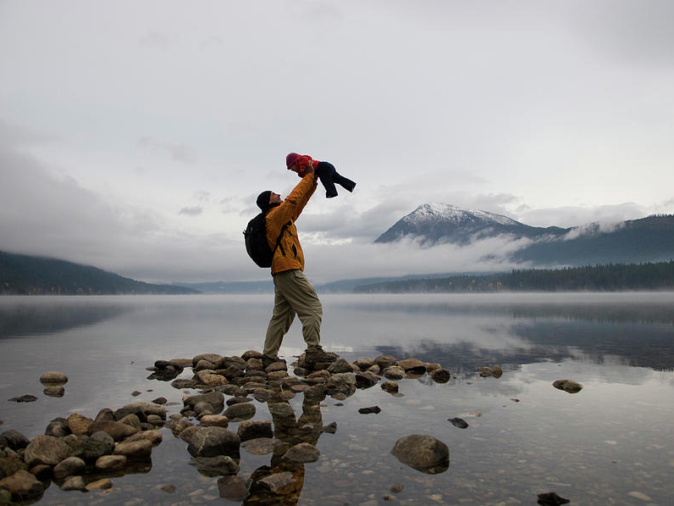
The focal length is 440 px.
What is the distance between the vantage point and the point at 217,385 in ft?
30.5

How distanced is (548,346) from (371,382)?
9365 mm

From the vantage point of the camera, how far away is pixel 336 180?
9762 mm

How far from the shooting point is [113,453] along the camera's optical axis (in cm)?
508

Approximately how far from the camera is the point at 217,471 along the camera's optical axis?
14.9ft

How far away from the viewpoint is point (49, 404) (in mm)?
7531

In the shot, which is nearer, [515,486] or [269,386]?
[515,486]

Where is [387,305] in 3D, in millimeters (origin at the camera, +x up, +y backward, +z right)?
(-9347, -77153, 8966)

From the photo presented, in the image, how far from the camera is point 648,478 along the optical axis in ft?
13.5

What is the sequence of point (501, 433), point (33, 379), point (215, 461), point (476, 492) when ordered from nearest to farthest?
point (476, 492) → point (215, 461) → point (501, 433) → point (33, 379)

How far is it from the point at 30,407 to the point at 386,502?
657 centimetres

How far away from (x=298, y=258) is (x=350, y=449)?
6.12 metres

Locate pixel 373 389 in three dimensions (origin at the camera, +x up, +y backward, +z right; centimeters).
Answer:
(-274, -873, 74)

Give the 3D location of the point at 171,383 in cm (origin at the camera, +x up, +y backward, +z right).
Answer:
(-287, -967, -363)

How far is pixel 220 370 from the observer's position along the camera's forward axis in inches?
411

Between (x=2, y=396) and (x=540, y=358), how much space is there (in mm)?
12665

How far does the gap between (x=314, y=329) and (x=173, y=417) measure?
4.47 meters

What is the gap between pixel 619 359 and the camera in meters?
11.8

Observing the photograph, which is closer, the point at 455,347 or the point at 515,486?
the point at 515,486

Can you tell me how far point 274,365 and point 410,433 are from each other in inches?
214

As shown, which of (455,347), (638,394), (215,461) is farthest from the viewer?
(455,347)

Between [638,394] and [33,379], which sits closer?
[638,394]

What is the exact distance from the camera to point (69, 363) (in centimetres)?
1237
